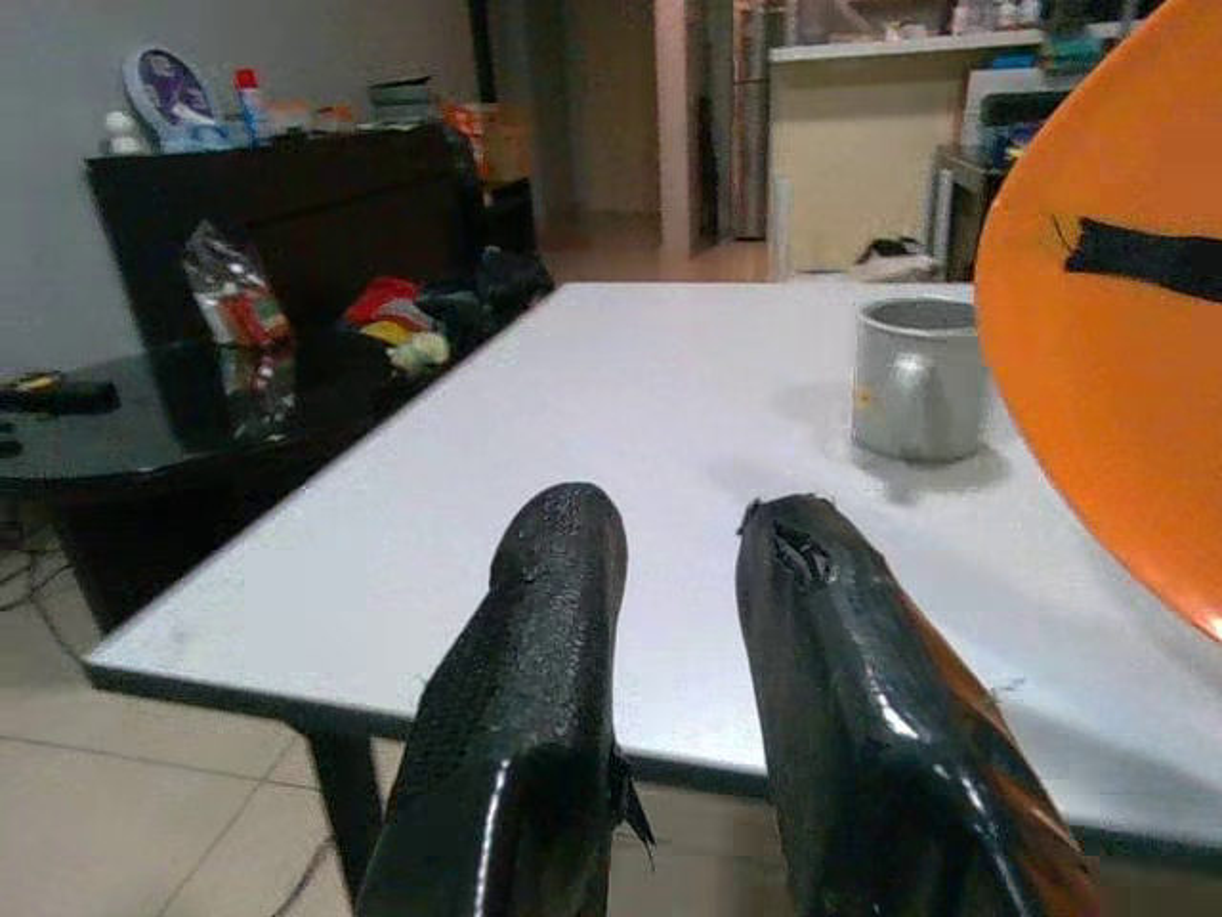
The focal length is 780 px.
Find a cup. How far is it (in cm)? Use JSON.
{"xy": [923, 381], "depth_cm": 44.1}
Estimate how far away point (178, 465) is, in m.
1.094
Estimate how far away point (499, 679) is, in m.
0.063
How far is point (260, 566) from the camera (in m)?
0.410
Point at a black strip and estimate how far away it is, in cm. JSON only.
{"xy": [1173, 262], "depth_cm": 22.1}
